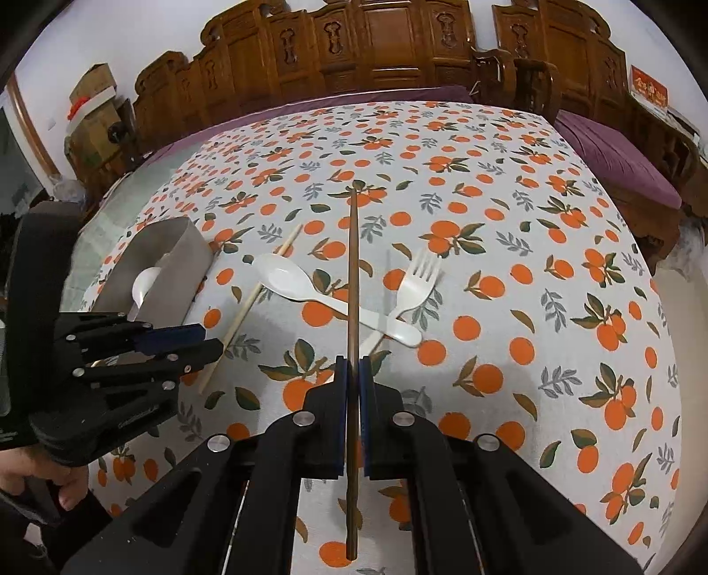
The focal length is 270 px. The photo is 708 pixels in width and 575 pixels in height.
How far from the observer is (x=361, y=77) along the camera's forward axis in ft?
2.909

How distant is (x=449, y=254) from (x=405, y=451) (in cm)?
18.6

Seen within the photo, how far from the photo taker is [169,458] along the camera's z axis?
0.160 m

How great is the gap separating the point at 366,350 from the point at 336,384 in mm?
89

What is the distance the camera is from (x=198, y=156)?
52.7 centimetres

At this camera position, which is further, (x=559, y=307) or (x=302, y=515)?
(x=559, y=307)

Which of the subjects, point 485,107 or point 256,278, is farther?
point 485,107

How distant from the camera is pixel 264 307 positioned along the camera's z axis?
227mm

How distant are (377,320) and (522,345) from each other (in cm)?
11.0

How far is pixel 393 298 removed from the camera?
0.208 meters

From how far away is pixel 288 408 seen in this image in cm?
17.5

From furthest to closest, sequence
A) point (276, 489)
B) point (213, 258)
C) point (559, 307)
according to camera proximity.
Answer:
point (213, 258) → point (559, 307) → point (276, 489)

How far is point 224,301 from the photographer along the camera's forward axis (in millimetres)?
239

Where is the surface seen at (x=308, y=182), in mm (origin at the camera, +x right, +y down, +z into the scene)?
(-56, -151, 327)

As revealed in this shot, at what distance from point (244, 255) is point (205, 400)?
15.2 cm

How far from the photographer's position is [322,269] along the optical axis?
23.8 cm

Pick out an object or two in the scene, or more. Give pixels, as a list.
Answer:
- dark chopstick (353, 274)

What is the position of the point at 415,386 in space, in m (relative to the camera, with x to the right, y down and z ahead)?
(0.041, 0.057, 0.168)
